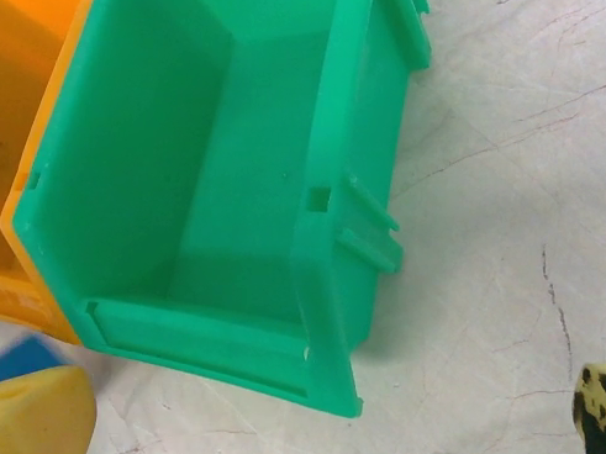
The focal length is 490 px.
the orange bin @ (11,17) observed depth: 26.9 cm
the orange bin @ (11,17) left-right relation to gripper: Left
